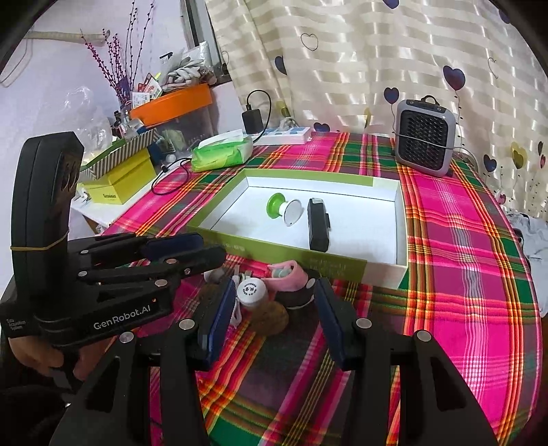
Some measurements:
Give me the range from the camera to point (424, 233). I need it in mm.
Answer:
214 mm
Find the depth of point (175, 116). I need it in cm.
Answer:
49.8 cm
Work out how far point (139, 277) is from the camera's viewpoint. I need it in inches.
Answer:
4.1 in
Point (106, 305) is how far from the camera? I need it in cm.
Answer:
7.0 cm
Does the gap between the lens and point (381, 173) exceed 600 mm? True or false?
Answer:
false
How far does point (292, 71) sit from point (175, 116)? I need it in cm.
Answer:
35.0 cm
